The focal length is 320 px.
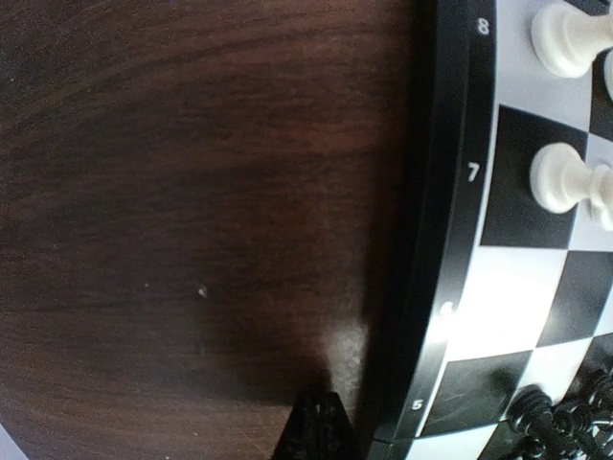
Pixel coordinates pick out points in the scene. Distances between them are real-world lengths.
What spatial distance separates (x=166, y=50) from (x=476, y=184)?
0.079m

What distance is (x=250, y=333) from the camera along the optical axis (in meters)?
0.088

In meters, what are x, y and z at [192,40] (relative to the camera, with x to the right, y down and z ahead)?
(-0.029, -0.047, 0.063)

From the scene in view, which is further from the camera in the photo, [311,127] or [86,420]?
[86,420]

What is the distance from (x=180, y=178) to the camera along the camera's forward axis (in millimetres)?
74

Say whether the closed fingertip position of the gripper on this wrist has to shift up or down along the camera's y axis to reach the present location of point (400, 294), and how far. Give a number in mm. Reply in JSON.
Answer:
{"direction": "up", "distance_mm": 37}

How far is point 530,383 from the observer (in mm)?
85

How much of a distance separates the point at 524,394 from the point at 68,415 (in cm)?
18.0

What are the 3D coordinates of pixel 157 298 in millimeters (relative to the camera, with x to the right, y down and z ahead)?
(-44, 17, 83)

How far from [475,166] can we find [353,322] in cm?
5.3

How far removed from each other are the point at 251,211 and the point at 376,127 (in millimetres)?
36

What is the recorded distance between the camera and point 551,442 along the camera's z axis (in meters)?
0.073

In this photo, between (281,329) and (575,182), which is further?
(281,329)

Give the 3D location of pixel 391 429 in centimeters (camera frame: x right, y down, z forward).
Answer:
(2.3, 5.7, 8.4)

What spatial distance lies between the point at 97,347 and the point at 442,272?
0.107m

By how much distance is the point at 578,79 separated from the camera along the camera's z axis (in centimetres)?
5.6

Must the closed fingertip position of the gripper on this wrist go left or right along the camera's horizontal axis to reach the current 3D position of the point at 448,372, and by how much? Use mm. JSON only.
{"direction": "right", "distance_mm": 36}

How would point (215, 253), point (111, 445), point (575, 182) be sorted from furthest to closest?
1. point (111, 445)
2. point (215, 253)
3. point (575, 182)

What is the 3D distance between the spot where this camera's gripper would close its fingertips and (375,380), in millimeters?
20

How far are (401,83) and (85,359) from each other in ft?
0.427

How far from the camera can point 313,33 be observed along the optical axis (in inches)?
2.58

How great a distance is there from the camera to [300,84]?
0.227 ft

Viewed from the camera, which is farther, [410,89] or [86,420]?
[86,420]

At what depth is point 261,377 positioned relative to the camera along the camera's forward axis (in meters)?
0.093

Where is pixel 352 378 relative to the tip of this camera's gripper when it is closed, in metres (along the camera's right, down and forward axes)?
(0.011, -0.009, 0.003)

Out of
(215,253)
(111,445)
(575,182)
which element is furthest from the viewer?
(111,445)

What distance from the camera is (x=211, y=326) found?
0.086 meters
